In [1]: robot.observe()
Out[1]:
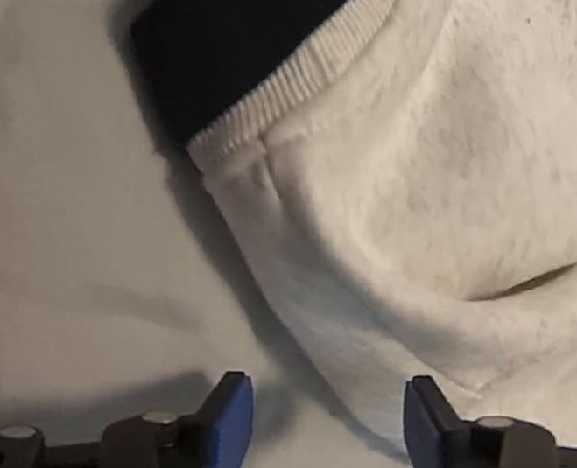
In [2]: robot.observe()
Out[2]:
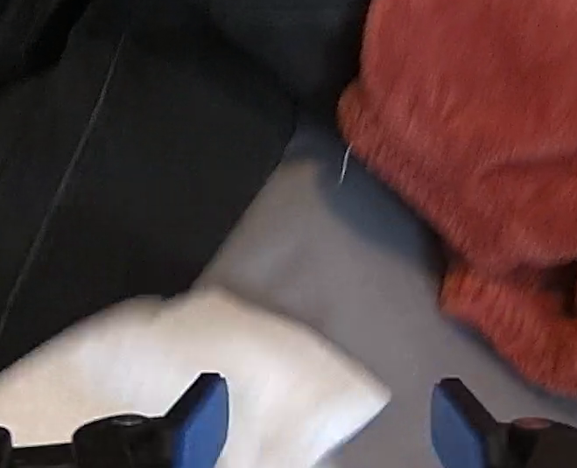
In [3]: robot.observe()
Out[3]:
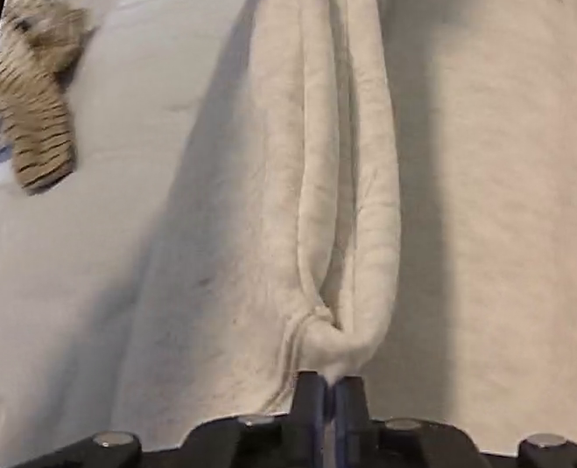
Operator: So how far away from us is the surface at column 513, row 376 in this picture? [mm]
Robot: 192
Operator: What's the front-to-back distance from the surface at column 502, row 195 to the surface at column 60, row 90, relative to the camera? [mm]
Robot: 283
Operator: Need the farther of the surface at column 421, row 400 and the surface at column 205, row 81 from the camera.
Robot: surface at column 205, row 81
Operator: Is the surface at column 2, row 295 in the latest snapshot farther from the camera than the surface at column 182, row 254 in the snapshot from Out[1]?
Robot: yep
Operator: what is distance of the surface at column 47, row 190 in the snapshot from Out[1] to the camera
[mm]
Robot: 160
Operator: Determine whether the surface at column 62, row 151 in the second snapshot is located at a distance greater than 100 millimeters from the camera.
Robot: yep
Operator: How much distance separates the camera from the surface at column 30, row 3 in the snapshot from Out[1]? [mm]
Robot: 156
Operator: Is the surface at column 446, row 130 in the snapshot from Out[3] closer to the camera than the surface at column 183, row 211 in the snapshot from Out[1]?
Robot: nope
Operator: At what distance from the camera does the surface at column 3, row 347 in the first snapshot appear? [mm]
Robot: 155
